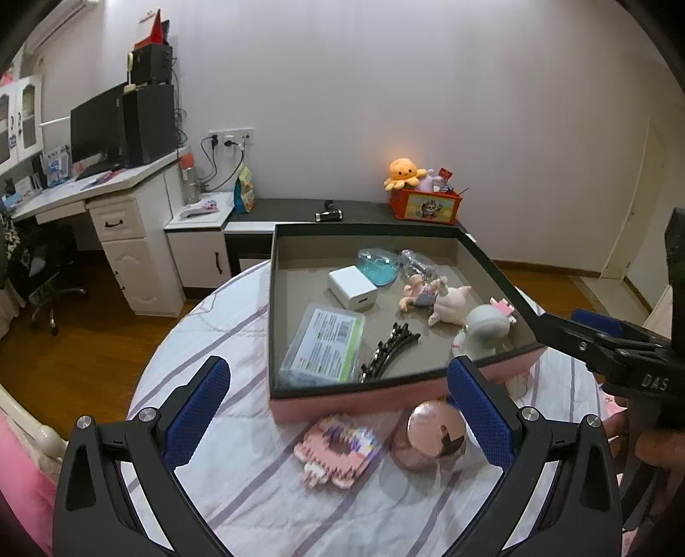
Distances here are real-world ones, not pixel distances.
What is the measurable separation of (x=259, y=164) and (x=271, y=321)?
1.250 meters

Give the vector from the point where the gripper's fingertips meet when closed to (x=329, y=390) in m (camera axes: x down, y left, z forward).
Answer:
(0.038, 0.005, 0.036)

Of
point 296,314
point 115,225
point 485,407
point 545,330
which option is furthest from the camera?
point 115,225

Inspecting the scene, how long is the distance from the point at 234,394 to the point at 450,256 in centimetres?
36.1

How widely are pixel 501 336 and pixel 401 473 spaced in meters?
0.150

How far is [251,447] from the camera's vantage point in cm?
17.2

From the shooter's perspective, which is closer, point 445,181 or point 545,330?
point 545,330

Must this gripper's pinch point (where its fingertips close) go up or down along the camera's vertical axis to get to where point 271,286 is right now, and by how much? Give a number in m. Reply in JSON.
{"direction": "up", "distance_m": 0.030}

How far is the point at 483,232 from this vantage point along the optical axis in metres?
1.551

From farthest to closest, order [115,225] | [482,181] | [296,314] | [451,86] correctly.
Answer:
[482,181] > [451,86] > [115,225] > [296,314]

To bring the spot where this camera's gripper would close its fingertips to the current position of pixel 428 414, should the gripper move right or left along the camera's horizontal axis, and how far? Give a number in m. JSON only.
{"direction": "right", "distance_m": 0.065}

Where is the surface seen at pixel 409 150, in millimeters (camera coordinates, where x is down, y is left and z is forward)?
(-690, -381, 1227)

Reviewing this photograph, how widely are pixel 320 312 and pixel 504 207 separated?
1714mm

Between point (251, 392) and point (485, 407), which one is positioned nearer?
point (485, 407)

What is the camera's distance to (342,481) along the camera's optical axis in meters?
0.145

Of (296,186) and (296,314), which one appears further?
(296,186)

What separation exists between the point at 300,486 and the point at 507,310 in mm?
276

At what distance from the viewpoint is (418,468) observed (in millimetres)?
163

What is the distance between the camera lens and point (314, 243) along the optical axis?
354 mm

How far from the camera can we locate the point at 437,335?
0.908 ft

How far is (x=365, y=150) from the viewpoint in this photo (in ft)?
4.024

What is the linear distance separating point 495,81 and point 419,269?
1.460 meters

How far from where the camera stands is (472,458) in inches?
5.86

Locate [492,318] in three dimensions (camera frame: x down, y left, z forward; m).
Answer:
(0.033, -0.142, 0.209)

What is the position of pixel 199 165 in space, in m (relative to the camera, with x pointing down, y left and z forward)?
(-0.619, 0.730, 1.174)

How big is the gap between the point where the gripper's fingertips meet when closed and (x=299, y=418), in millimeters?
96

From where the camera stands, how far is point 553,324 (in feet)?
0.364
